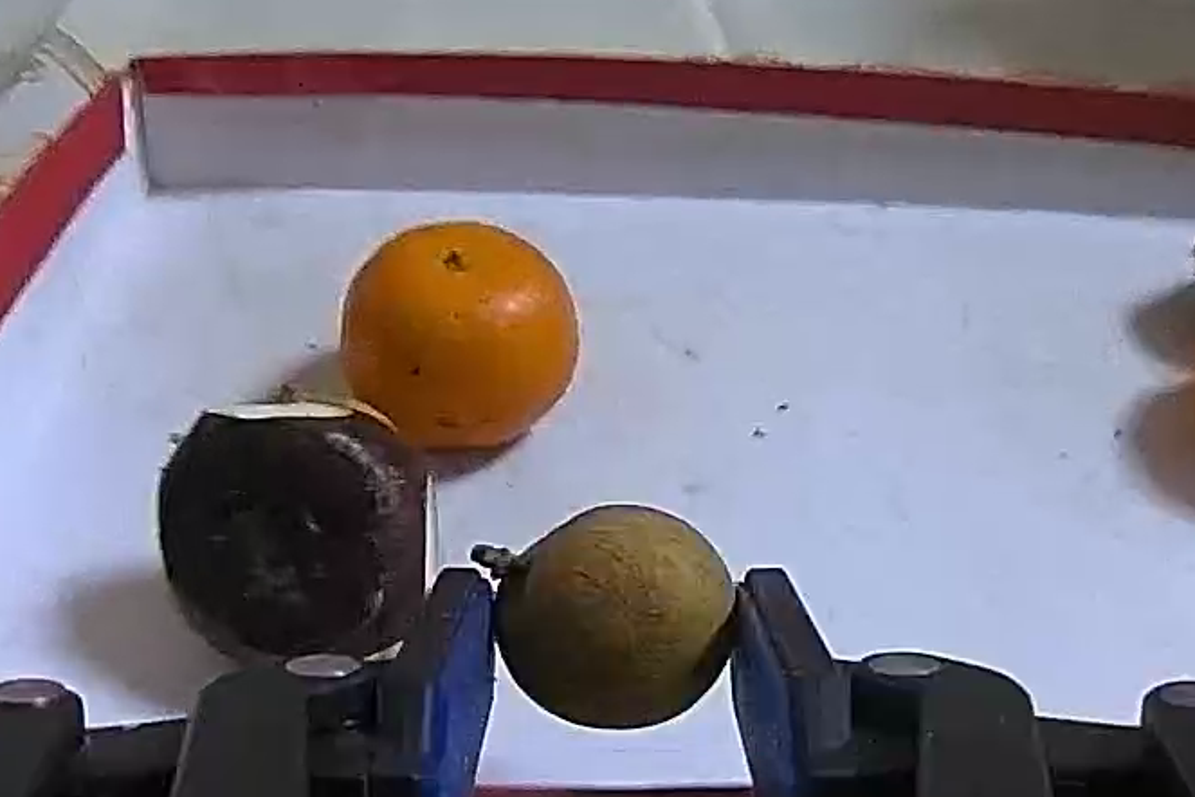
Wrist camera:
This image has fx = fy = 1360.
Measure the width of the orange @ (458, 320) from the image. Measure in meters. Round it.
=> around 0.04 meters
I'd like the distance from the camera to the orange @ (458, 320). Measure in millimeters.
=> around 231 millimeters
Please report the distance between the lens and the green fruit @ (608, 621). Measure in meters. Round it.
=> around 0.13 meters
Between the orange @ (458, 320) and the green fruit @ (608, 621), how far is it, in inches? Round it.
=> around 4 inches
